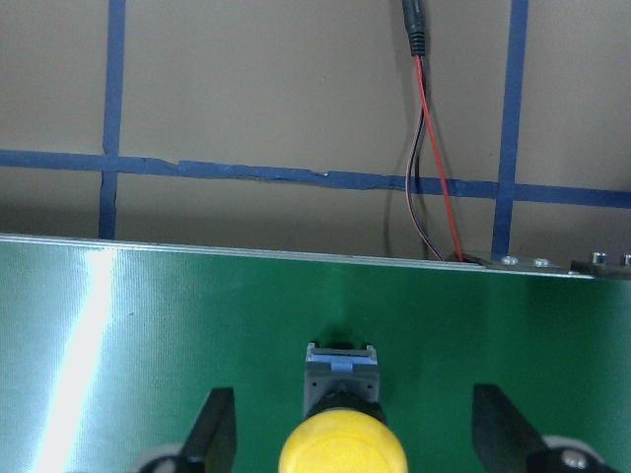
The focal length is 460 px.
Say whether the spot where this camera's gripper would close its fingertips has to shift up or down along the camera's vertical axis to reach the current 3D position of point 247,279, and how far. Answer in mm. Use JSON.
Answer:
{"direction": "up", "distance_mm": 38}

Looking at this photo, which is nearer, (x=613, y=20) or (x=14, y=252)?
(x=14, y=252)

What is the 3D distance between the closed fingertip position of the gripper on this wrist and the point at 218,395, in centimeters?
4.7

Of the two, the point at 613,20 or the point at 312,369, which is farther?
the point at 613,20

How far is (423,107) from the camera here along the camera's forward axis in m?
0.268

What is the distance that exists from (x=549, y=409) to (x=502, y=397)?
0.094 m

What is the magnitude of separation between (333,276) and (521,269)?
0.085 metres

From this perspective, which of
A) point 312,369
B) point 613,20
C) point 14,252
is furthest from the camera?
point 613,20

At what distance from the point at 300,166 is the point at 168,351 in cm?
12.9

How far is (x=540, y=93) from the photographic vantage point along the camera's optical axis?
269mm

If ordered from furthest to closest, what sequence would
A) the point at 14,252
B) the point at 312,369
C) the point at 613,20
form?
the point at 613,20 → the point at 14,252 → the point at 312,369

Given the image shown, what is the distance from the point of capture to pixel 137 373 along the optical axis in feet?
0.693

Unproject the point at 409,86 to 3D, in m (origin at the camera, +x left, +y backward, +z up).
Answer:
(-0.054, -0.271, 0.089)

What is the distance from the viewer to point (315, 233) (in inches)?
10.90

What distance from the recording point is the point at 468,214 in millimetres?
274

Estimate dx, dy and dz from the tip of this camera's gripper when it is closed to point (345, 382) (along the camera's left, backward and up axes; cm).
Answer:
(0.1, -1.6, 0.1)

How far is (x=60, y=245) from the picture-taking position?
0.686ft

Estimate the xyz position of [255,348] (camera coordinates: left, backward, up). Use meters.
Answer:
(0.028, -0.210, -0.051)

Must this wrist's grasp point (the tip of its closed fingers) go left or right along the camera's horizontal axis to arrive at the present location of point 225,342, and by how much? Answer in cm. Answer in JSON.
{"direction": "left", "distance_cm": 5.4}

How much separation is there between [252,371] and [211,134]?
0.469 ft

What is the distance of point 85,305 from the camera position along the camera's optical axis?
21.0 cm

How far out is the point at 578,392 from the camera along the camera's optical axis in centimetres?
20.9

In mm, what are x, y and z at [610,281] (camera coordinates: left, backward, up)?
(-130, -203, -20)

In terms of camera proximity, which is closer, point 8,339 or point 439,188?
point 8,339

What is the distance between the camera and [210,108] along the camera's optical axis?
27.4 cm

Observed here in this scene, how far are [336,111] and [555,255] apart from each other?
0.157 m

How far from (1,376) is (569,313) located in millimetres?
262
